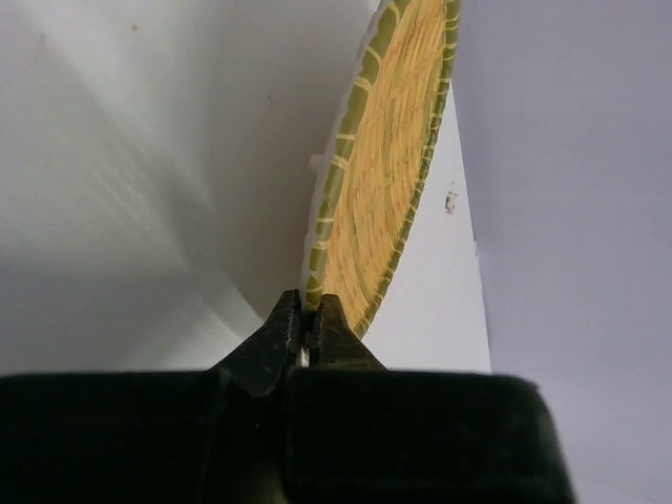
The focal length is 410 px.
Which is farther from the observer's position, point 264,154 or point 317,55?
point 317,55

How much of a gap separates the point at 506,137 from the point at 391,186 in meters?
0.262

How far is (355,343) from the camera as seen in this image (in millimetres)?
95

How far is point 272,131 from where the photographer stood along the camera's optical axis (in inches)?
6.39

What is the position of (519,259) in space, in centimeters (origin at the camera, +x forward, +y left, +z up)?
(52.8, -24.6, -0.5)

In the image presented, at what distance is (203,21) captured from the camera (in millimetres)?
129

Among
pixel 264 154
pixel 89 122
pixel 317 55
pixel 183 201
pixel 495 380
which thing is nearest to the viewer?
pixel 495 380

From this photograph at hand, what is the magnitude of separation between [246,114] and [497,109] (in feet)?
1.040

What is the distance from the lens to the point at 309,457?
0.030 m

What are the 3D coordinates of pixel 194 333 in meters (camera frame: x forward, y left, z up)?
(0.139, 0.045, -0.026)

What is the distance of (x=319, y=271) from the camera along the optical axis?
12.1 centimetres

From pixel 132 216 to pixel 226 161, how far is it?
0.132ft

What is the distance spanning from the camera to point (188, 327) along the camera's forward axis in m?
0.136

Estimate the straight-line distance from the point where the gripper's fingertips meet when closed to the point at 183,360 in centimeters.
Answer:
4.8

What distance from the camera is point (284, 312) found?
0.119 meters

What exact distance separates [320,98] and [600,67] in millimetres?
271

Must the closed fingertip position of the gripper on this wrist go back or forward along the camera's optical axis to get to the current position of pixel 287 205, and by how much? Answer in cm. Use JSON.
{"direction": "forward", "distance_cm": 2.6}

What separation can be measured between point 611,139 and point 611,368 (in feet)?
1.322

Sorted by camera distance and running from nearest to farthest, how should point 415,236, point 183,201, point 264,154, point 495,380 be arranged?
1. point 495,380
2. point 183,201
3. point 264,154
4. point 415,236

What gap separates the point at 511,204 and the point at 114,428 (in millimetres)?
495

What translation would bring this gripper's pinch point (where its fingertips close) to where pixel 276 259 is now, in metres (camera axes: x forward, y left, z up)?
(0.023, 0.016, 0.015)

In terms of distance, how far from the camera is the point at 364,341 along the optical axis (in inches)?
9.88

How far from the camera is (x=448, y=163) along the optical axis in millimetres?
364

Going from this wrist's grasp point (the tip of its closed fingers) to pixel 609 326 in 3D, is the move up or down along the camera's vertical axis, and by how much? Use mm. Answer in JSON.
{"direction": "down", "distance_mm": 77}

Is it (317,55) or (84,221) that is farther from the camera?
(317,55)

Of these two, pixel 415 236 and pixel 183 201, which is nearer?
pixel 183 201

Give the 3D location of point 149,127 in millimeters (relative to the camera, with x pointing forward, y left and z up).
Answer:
(118, 51, 37)
